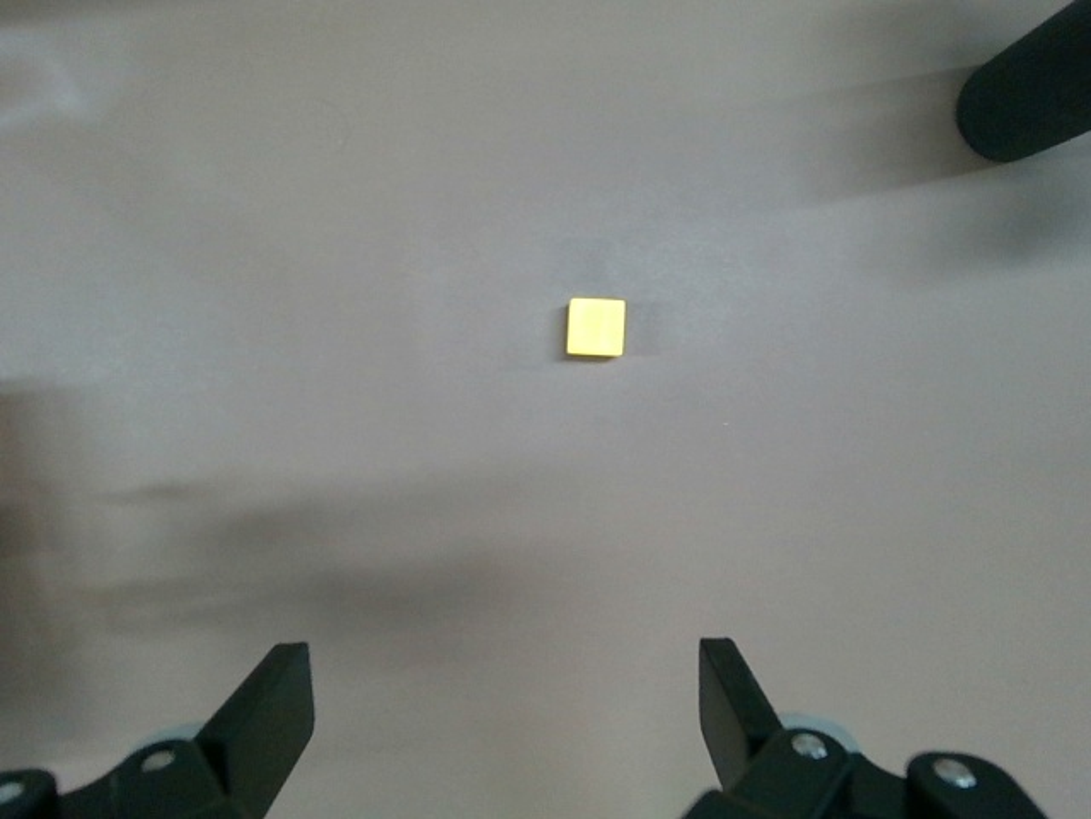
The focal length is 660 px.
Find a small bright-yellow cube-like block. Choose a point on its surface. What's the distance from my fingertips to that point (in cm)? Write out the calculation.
Where the fingertips would meet: pixel (506, 652), depth ≈ 16.4 cm
Small bright-yellow cube-like block: pixel (597, 319), depth ≈ 60.1 cm
Forward = object depth - fingertip depth = 60.1 - 16.4 = 43.7 cm
Right of the fingertips ≈ 5.4 cm
Down from the fingertips ≈ -14.4 cm
Straight-line distance = sqrt(forward^2 + right^2 + down^2) = sqrt(43.7^2 + 5.4^2 + (-14.4)^2) = 46.3 cm
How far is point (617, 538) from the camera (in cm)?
64.7
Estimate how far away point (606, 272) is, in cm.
63.2
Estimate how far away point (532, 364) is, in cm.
63.7
